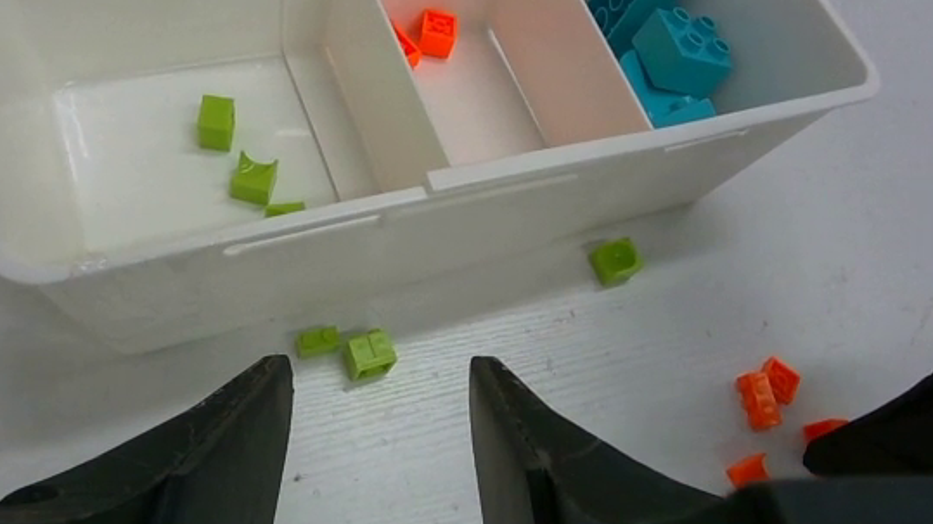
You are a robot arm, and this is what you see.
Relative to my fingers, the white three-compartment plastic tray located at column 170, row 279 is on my left.
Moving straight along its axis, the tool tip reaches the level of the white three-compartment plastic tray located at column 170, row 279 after 4.2 cm.
